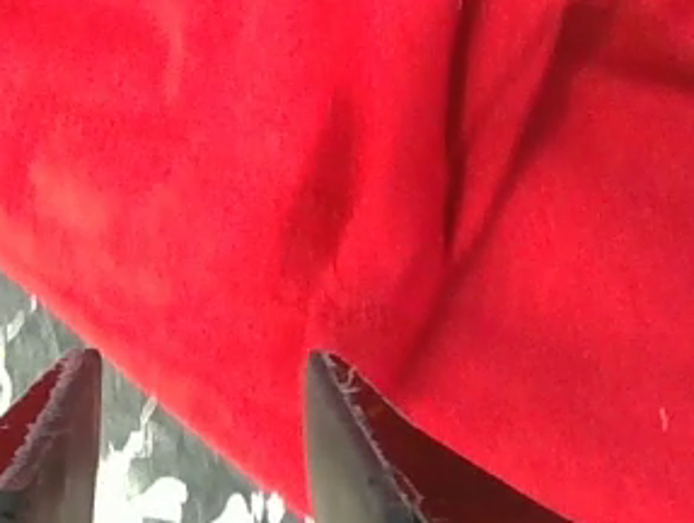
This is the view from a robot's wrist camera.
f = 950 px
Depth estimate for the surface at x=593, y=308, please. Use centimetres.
It's 17.7 cm away.
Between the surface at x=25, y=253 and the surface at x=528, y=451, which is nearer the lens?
The surface at x=528, y=451 is the nearer one.
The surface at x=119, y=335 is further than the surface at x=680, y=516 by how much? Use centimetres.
Estimated 3.6 cm.
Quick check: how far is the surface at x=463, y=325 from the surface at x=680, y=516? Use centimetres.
It comes to 5.0 cm.
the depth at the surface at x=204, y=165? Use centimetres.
The surface at x=204, y=165 sits about 19.9 cm away.
